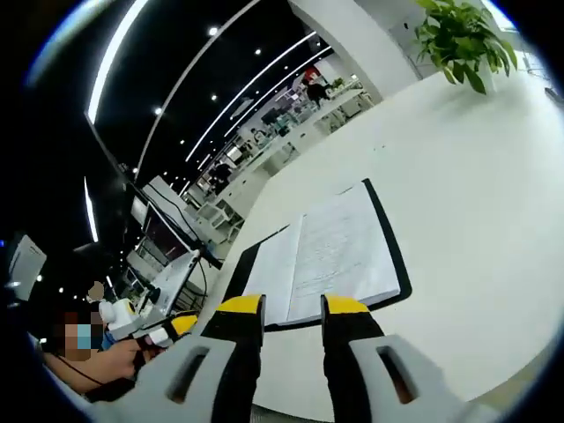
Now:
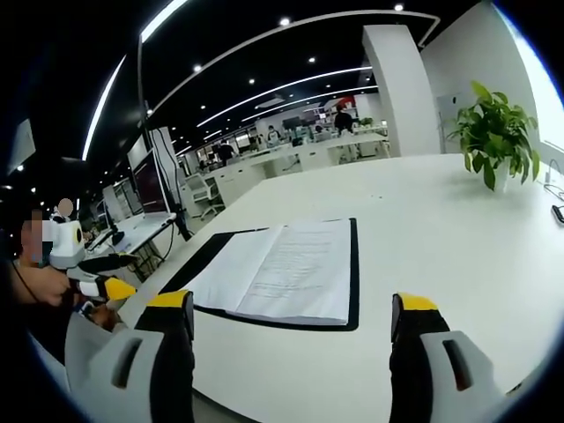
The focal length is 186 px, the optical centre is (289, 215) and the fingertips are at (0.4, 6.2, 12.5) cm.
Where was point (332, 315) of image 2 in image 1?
[382, 289]
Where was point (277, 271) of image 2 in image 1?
[312, 264]
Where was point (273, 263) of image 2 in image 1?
[306, 257]
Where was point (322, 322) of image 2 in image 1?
[375, 300]
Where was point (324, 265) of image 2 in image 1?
[356, 240]
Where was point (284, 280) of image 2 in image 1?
[322, 271]
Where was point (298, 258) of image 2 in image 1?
[328, 243]
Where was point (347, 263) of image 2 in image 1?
[378, 228]
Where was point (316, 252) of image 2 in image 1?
[343, 229]
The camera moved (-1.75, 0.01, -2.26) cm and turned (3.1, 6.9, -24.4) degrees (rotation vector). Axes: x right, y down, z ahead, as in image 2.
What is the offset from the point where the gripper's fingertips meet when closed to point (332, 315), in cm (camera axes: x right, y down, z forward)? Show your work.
Match in image 1: (382, 289)
Lens distortion: too large to triangulate
Depth by eye ≈ 22.9 cm
Right of the camera ≈ 6.0 cm
Down from the camera ≈ 13.9 cm
From the fingertips = (right, down, depth) - fingertips = (6.0, 13.9, 22.9) - (0.4, 6.2, 12.5) = (5.6, 7.7, 10.4) cm
Between the fingers? no
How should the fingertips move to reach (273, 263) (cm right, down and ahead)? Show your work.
Match in image 1: (306, 257)
Lens distortion: small
With the camera's turn undone = (306, 257) rotated by (-3.1, -6.9, 24.4) degrees = (263, 266)
Shift in x = 263 - 273 = -10 px
Pixels from centre = 263 - 289 = -26 px
Depth = (focal length × move right - pixels from centre × move ahead) / shift = (186 × (-1.75) - (-26) × (-2.26)) / (-10) = (-325.5 - 58.76) / (-10) = -384.26 / (-10) = 38.4 cm
Right of the camera ≈ -3.3 cm
Down from the camera ≈ 10.1 cm
From the fingertips = (right, down, depth) - fingertips = (-3.3, 10.1, 38.4) - (0.4, 6.2, 12.5) = (-3.7, 3.9, 25.9) cm
Between the fingers? no
